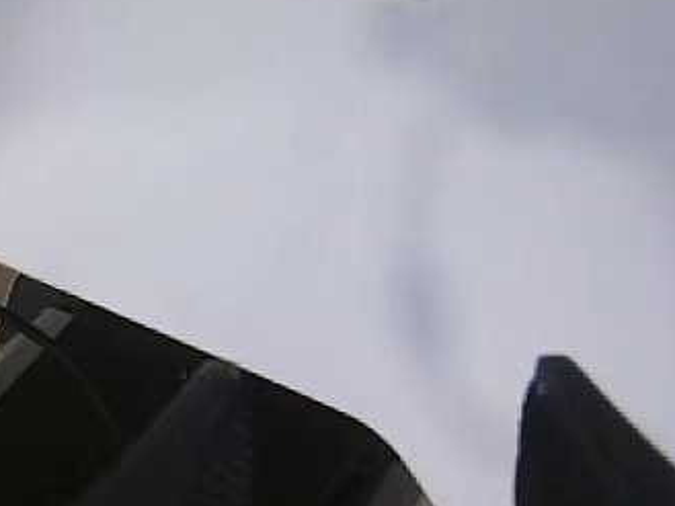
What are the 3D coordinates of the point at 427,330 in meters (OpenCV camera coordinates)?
(0.031, 0.027, 0.349)

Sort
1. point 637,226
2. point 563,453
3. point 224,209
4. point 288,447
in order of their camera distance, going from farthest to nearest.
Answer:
point 288,447 > point 224,209 > point 637,226 > point 563,453

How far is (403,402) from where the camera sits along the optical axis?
353 millimetres

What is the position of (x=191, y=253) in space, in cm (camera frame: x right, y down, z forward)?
(-5.2, 0.0, 36.6)

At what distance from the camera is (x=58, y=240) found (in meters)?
0.377

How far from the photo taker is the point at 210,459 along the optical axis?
97mm

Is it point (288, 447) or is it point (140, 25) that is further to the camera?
point (288, 447)

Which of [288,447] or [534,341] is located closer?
[534,341]

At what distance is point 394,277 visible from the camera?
0.351m

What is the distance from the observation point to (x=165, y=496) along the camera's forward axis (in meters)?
0.088

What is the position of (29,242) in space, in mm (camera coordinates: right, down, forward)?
(-113, -4, 380)

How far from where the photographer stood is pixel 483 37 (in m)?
0.337

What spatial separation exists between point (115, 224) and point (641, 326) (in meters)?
0.189

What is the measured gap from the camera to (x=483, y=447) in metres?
0.348

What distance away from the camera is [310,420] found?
27.82 inches

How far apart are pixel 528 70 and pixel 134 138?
144 millimetres

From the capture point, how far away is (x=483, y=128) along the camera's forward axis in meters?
0.340

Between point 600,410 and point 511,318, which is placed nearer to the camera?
point 600,410

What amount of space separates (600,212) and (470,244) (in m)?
0.045

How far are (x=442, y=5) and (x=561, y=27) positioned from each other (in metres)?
0.041

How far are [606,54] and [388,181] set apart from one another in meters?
0.085

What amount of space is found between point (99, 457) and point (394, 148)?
0.427 meters

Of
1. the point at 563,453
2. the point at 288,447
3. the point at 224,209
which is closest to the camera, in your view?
the point at 563,453
